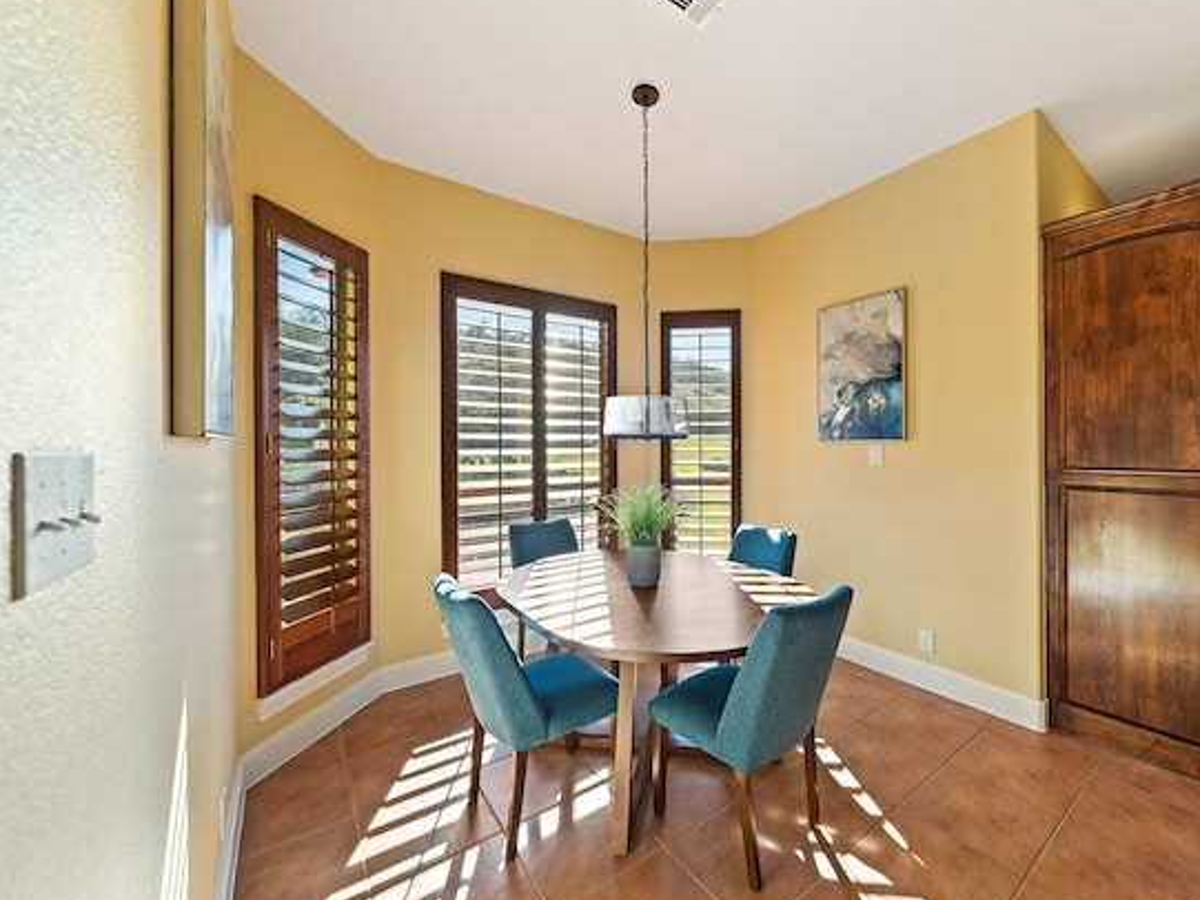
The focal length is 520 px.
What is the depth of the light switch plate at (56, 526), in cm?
48.3
